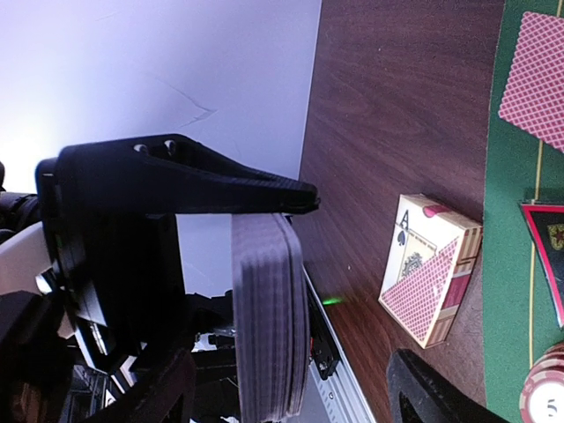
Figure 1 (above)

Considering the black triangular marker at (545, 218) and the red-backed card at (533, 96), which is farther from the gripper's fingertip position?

The red-backed card

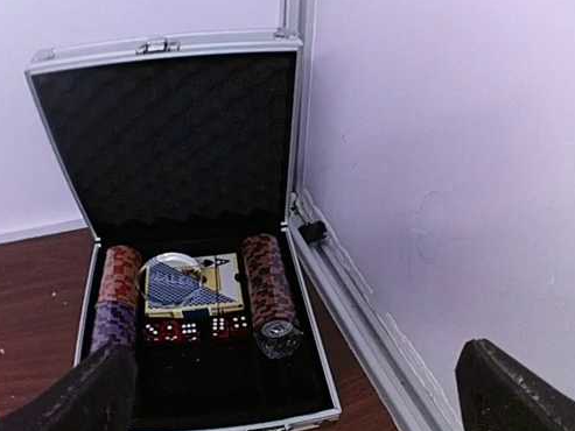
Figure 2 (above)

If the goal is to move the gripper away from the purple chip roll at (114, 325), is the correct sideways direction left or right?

Right

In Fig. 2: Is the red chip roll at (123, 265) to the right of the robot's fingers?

No

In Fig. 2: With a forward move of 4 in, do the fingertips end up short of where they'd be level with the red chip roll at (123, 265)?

Yes

